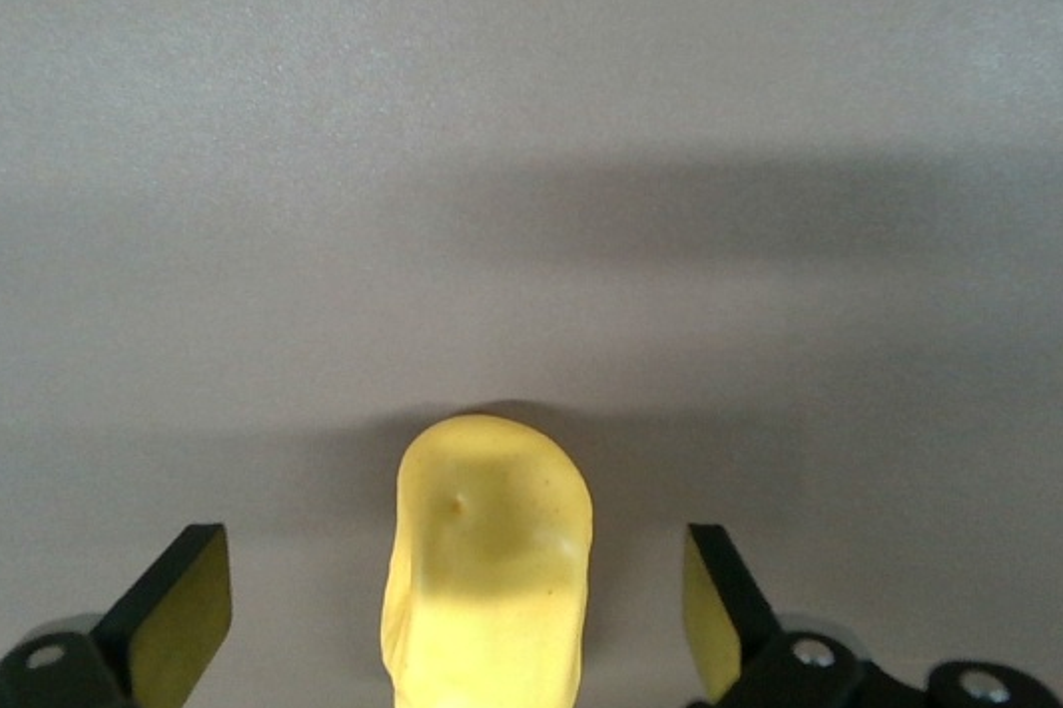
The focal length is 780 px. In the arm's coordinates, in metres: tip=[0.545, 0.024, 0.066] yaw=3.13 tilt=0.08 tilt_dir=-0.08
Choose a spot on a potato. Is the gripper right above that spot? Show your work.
Potato: pixel (483, 581)
Where the gripper would land: (470, 538)
Gap right in the image ≈ 0.003 m
Gap up in the image ≈ -0.010 m
Image right, in the arm's axes = (cos(yaw), sin(yaw)) = (cos(3.13), sin(3.13)) = (-1.000, 0.012)
Image up, in the arm's axes = (-sin(yaw), cos(yaw)) = (-0.012, -1.000)
Move = gap right × image right + gap up × image up = 0.003 × (-1.000, 0.012) + (-0.010) × (-0.012, -1.000) = (-0.003, 0.010) m
Target = tip + move = (0.545, 0.024) + (-0.003, 0.010) = (0.542, 0.034) m
Length of the move = √((-0.003)² + 0.010²) = 0.010 m
Lined up (within 0.02 m)? 0.010 < 0.02, so yes
